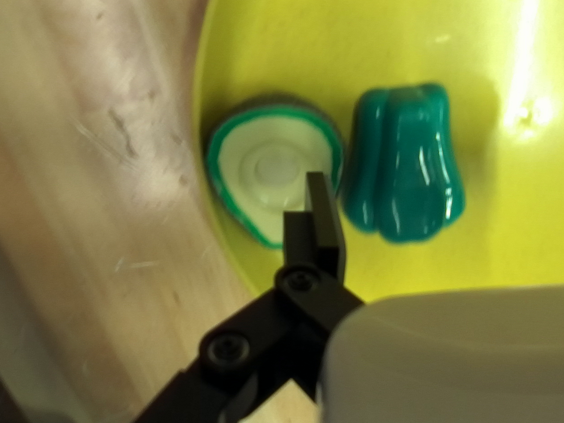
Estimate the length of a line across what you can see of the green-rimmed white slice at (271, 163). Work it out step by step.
Actual span ≈ 4.9 cm
Edge pixels: (228, 210), (318, 112)
Span in pixels = √((318 - 228)² + (210 - 112)²) = 133 px
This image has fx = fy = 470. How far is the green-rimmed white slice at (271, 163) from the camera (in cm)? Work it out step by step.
Distance = focal length × actual span / span in pixels = 470 × 4.9 / 133 = 17.3 cm
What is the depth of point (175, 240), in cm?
21.3
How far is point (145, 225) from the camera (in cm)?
20.9
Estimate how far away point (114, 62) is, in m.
0.18
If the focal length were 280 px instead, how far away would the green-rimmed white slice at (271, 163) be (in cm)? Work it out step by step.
Distance = focal length × actual span / span in pixels = 280 × 4.9 / 133 = 10.3 cm
